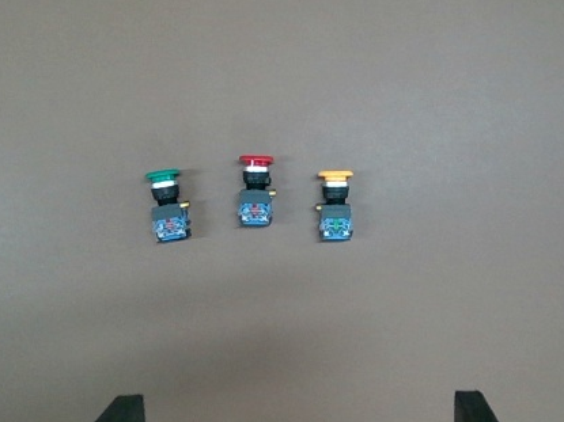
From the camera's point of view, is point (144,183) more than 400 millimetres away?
yes
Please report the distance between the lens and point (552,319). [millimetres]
~592 millimetres
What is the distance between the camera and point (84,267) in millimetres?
~629 millimetres
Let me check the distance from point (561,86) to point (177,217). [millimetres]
~467 millimetres
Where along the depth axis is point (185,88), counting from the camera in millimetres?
~616 millimetres
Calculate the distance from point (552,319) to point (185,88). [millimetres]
~507 millimetres
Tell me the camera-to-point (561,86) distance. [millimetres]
~584 millimetres
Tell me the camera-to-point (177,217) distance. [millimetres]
~592 millimetres
